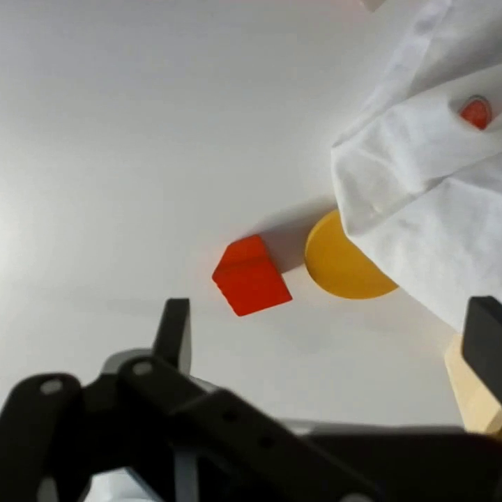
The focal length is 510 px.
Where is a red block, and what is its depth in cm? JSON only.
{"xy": [247, 277], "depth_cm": 32.9}
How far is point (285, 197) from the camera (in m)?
0.329
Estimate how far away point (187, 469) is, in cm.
9.6
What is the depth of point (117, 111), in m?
0.302
